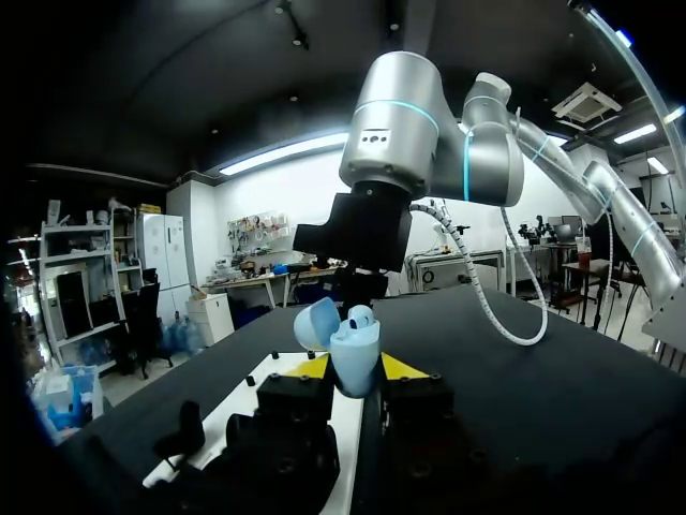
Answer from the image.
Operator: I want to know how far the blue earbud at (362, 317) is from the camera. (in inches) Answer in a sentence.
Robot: The range from the camera to the blue earbud at (362, 317) is 5.0 in.
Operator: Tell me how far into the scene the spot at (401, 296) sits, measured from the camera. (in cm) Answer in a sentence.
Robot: The depth of the spot at (401, 296) is 67.3 cm.
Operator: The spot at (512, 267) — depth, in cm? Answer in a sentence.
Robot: The camera is separated from the spot at (512, 267) by 244.3 cm.
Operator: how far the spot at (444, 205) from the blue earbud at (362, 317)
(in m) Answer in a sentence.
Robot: The direct distance between the spot at (444, 205) and the blue earbud at (362, 317) works out to 2.907 m.
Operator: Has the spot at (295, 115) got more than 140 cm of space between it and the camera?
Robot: Yes.
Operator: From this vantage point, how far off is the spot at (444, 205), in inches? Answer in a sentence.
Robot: The spot at (444, 205) is at a depth of 105.5 in.
